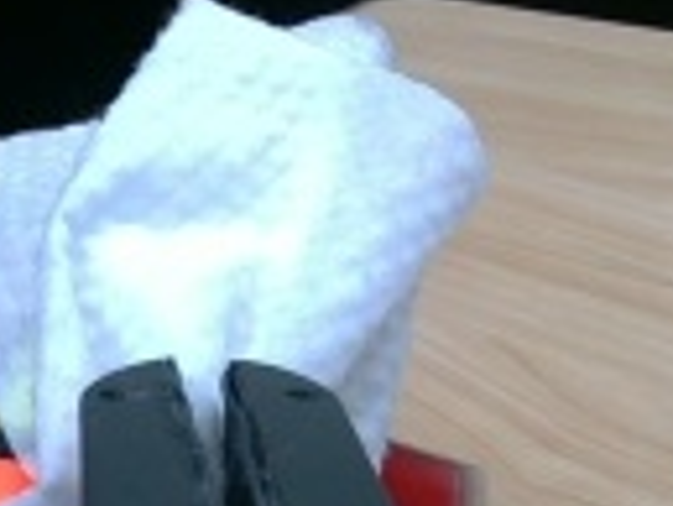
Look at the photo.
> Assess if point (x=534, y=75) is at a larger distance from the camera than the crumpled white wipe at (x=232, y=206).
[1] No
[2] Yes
2
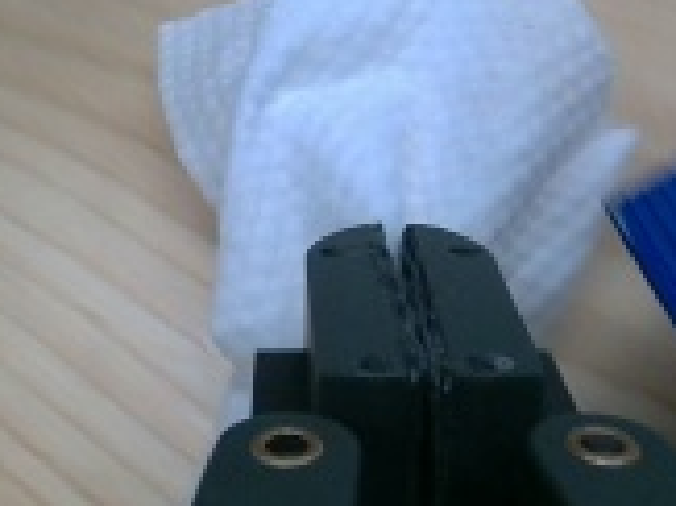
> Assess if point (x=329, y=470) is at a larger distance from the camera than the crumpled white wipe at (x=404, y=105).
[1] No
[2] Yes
1
